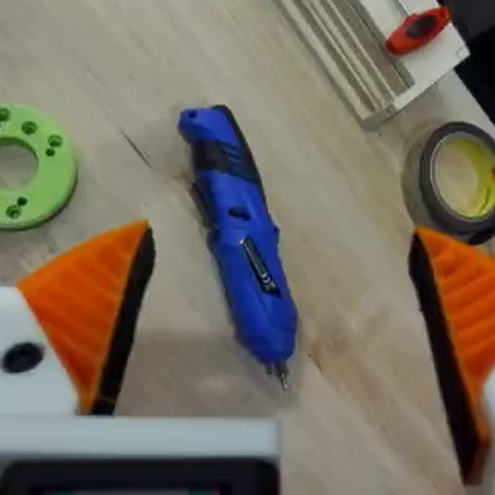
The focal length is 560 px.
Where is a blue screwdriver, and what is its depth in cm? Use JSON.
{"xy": [239, 252], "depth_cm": 41.4}
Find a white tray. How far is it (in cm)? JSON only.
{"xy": [354, 20], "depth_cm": 48.6}
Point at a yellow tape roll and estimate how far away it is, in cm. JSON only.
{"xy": [462, 178], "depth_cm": 54.7}
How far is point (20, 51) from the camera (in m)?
0.420
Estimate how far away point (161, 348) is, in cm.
42.0
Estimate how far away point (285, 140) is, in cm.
49.0
